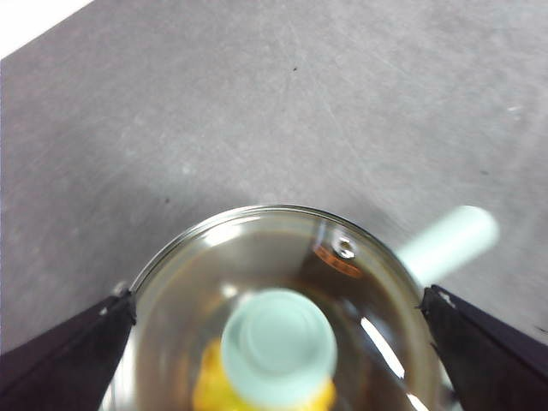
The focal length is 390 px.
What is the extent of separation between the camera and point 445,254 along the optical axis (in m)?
0.240

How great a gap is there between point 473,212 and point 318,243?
11.3 centimetres

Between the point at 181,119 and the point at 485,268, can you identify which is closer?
the point at 485,268

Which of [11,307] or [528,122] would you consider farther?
[528,122]

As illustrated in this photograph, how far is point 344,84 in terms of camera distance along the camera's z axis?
18.19 inches

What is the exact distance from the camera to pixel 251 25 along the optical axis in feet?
1.654

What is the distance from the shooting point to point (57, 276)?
34.3cm

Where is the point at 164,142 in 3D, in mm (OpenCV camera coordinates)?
(-123, -67, 413)

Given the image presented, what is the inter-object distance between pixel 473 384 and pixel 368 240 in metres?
0.118

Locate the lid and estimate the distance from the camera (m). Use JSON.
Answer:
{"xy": [258, 248], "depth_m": 0.216}

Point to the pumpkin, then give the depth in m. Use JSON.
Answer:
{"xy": [210, 392], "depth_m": 0.194}

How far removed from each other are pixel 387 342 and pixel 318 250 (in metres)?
0.059

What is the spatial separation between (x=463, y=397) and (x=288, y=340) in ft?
0.213

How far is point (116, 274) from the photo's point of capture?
13.62 inches

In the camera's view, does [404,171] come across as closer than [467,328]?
No

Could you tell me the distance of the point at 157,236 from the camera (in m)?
0.363

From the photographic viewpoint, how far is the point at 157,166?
399mm

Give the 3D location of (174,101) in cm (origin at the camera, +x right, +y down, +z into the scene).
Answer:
(-12.0, -11.8, 43.9)

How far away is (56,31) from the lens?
48.8 centimetres
